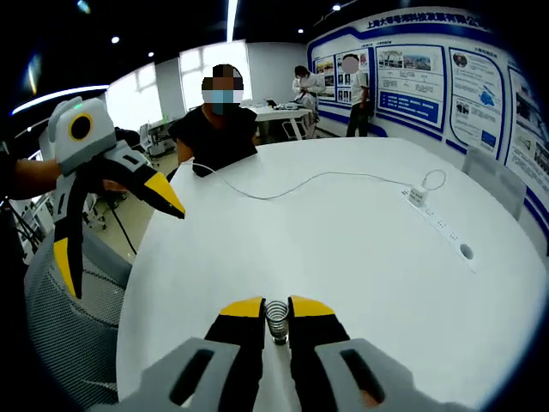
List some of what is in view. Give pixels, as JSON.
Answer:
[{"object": "small spring", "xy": [274, 318]}]

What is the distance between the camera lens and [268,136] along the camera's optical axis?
242.7 cm

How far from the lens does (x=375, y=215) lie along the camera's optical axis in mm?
304

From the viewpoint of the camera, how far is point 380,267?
8.50 inches

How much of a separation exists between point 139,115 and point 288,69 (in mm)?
3906

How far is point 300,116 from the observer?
1.881m

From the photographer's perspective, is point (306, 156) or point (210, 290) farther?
point (306, 156)

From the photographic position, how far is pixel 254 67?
323.7 cm

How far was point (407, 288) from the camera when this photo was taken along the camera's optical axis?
180 mm

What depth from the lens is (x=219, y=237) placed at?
0.289m

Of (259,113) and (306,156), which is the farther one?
(259,113)

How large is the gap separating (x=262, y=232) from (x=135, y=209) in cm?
242.3

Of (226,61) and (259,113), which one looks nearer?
(259,113)

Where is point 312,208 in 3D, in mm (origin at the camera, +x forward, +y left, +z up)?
(335, -66, 8)

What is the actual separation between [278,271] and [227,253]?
0.272ft

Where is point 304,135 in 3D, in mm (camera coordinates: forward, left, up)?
(2329, -366, 1071)

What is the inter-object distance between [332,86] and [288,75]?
126.8 cm

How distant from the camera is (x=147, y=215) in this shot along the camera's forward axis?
1.714 m
